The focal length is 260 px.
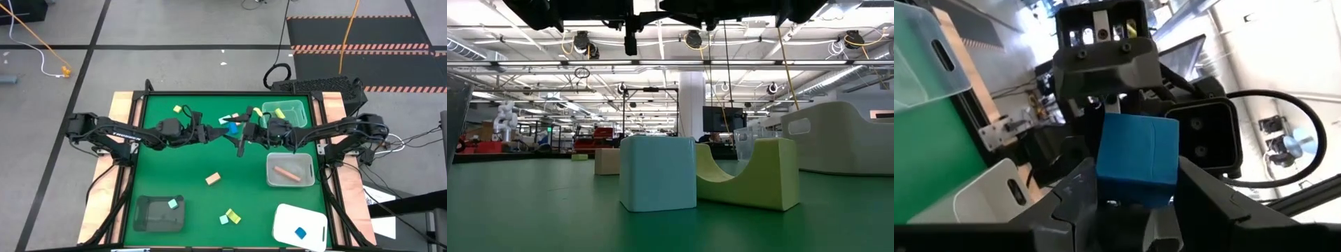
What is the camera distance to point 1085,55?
0.14m

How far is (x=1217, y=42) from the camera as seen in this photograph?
387.7 centimetres

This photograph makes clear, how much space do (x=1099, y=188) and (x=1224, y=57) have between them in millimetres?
4275

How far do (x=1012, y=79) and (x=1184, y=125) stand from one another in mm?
3388

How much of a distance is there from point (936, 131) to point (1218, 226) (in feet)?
1.61

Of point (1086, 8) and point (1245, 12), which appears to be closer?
point (1086, 8)

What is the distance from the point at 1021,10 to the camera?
4.95 m

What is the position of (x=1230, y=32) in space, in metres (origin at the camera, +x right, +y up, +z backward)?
(1.610, 1.332, -3.777)

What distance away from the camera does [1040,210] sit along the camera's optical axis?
0.06m

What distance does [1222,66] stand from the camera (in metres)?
3.95

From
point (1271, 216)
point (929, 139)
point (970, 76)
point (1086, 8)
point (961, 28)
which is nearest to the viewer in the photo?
point (1271, 216)

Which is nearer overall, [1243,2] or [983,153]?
[983,153]

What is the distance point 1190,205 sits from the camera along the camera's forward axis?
0.266 ft

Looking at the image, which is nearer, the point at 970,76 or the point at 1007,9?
the point at 970,76

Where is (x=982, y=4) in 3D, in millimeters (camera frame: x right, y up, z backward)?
(-1758, 1564, -3289)

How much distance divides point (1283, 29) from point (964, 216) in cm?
351.0

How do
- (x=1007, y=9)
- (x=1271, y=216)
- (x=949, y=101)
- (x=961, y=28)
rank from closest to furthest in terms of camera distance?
(x=1271, y=216) → (x=949, y=101) → (x=961, y=28) → (x=1007, y=9)

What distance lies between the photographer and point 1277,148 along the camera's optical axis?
3569 millimetres

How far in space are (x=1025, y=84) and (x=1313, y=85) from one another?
11.398 feet

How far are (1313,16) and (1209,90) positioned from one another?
3.14 meters

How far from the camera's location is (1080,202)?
6.9cm

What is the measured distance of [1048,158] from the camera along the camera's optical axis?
54.4 centimetres

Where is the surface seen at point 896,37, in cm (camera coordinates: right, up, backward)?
(-36.2, 14.5, -40.7)
